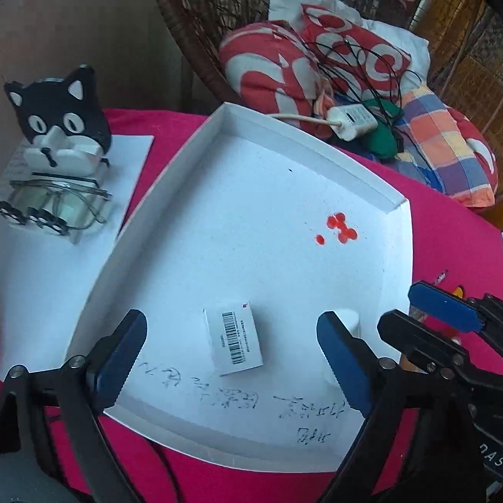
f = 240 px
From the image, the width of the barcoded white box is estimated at 3cm.
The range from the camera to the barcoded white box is 15cm.
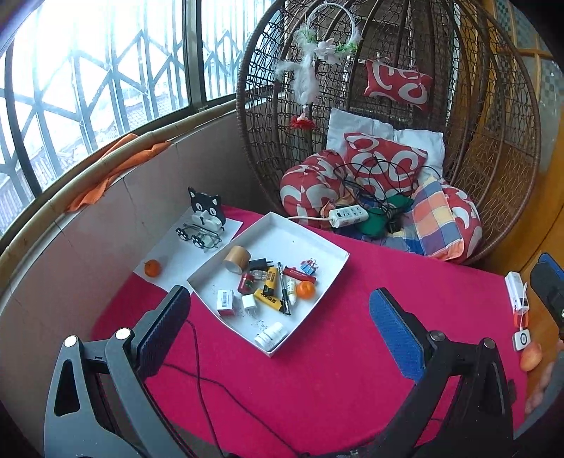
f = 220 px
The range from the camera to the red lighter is 49cm.
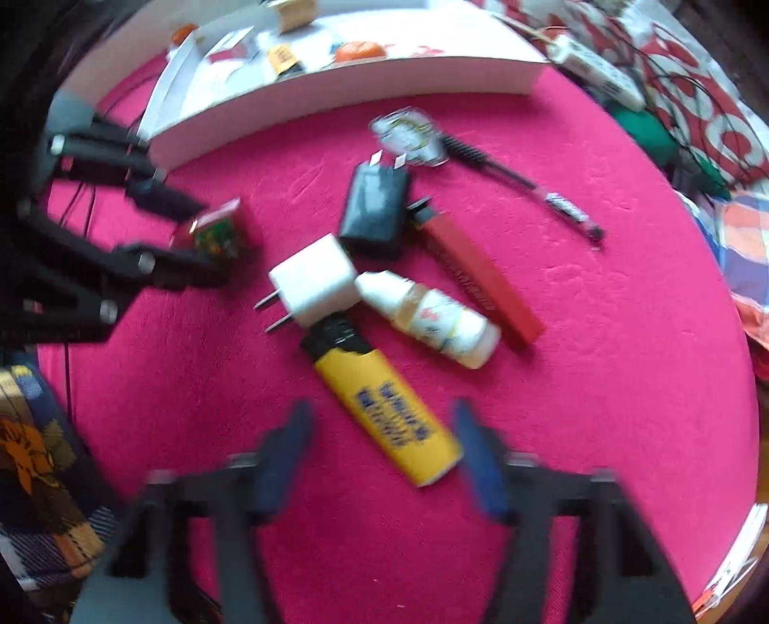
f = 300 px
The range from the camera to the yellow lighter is 11cm.
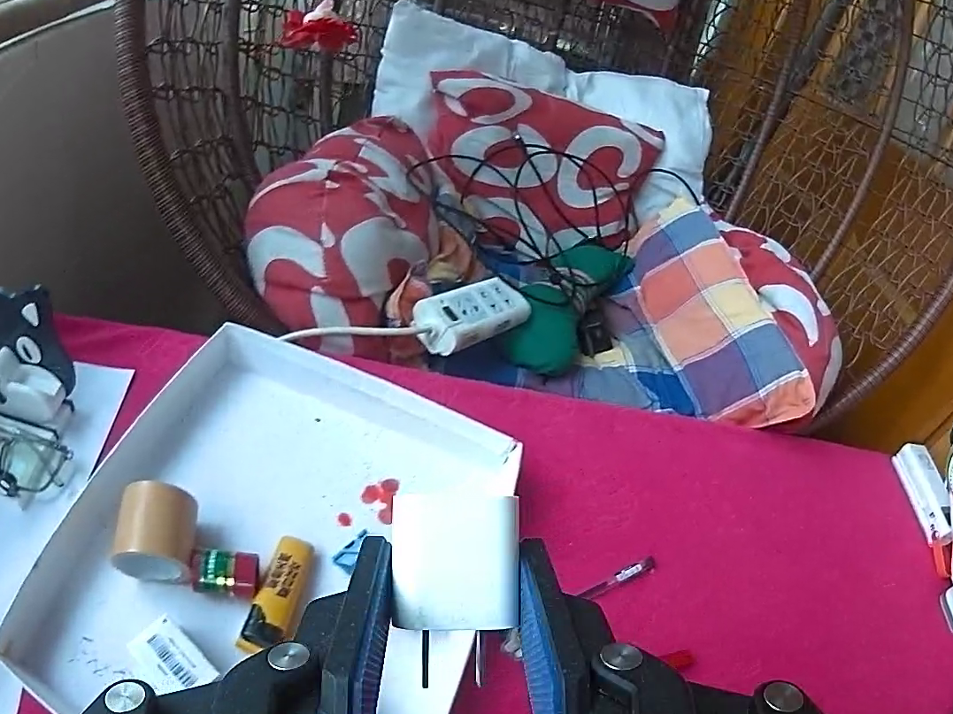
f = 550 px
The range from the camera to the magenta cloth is 46cm.
